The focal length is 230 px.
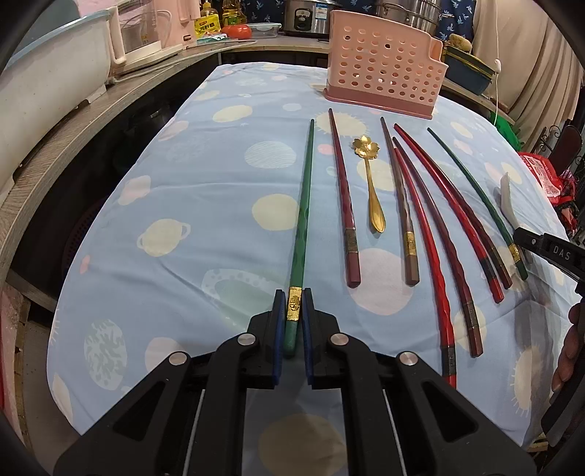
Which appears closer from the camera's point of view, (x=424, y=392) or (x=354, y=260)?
(x=424, y=392)

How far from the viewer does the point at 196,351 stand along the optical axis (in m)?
0.11

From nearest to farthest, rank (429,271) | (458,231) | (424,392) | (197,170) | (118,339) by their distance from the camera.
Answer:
1. (424,392)
2. (118,339)
3. (429,271)
4. (458,231)
5. (197,170)

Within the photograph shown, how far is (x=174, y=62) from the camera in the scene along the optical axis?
0.884ft

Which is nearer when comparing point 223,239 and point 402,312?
point 402,312

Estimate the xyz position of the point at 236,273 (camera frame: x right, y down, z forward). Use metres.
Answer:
(-0.035, 0.022, 0.134)

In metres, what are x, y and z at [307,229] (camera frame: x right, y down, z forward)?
(0.010, -0.006, 0.153)

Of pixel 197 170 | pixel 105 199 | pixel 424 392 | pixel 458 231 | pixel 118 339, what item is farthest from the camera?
pixel 105 199

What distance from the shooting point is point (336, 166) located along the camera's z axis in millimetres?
194

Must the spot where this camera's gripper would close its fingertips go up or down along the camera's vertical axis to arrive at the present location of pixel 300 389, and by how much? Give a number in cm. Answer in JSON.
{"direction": "down", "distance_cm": 4.4}

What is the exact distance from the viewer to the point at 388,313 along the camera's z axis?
0.397 feet

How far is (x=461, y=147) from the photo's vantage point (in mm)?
244

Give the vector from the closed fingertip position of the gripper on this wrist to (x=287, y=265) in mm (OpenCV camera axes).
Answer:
(-3, -18, 7)

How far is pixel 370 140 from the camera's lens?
20.7 cm

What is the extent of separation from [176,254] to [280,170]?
0.357 ft

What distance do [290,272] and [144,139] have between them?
0.55 metres

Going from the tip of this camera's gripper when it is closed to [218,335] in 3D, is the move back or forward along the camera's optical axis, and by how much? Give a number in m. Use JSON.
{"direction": "back", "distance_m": 0.018}

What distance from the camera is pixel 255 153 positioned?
202 millimetres

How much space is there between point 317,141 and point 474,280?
19.6 centimetres

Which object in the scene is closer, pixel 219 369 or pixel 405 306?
pixel 219 369

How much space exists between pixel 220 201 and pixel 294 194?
0.06 meters

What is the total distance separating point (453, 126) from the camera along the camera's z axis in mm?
286

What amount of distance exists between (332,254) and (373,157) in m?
0.12

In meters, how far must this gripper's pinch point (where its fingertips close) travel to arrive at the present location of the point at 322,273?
0.02

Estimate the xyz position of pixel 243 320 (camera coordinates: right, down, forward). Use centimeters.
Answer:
(-2.8, 4.6, 11.8)

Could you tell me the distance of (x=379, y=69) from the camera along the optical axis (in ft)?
0.77

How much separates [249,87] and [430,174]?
12.20 inches
